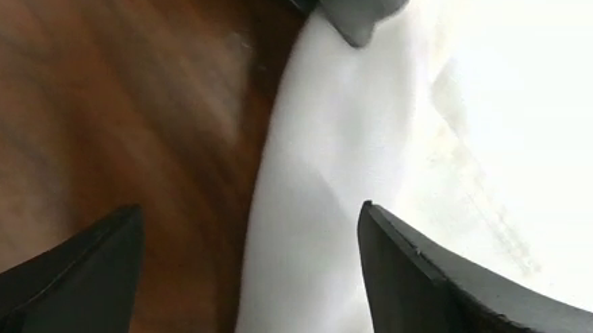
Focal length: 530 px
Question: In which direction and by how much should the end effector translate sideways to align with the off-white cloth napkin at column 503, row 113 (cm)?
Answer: 10.0 to the right

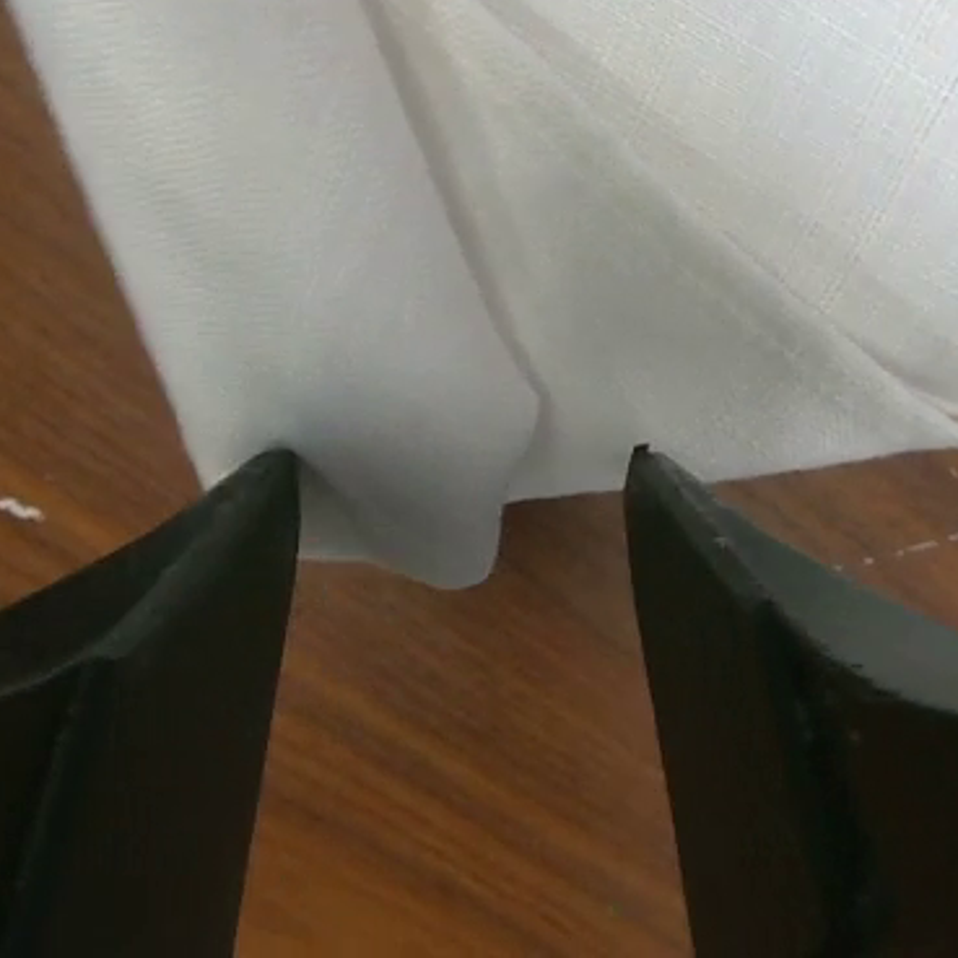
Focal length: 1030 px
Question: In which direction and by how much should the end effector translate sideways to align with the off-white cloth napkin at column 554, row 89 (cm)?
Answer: 1.4 to the right

